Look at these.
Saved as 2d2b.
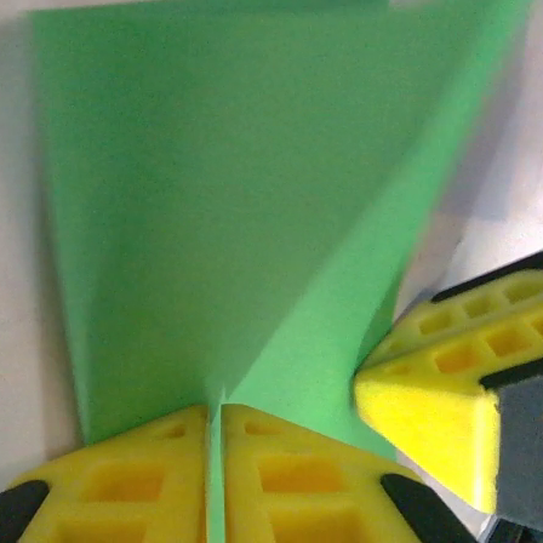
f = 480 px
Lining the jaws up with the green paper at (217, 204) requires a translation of 0 cm to the right and 4 cm up.
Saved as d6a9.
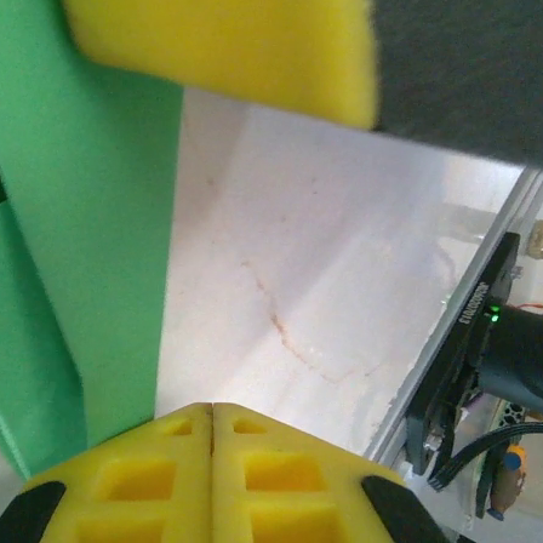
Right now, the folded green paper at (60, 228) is 5 cm from the gripper tips.
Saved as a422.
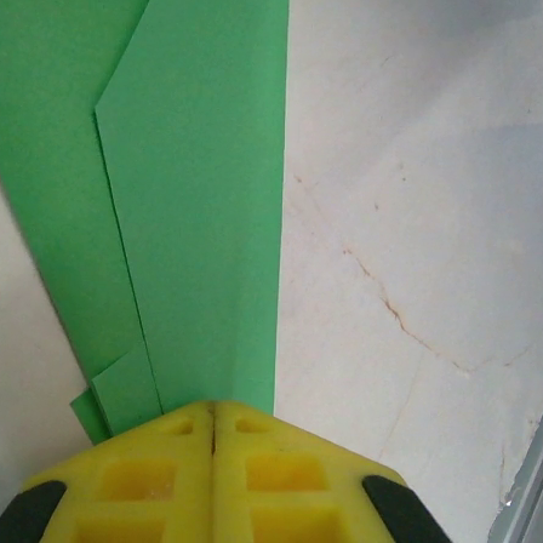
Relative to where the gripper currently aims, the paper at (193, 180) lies 0 cm to the left and 5 cm up.
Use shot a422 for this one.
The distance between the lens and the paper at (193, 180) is 9 cm.
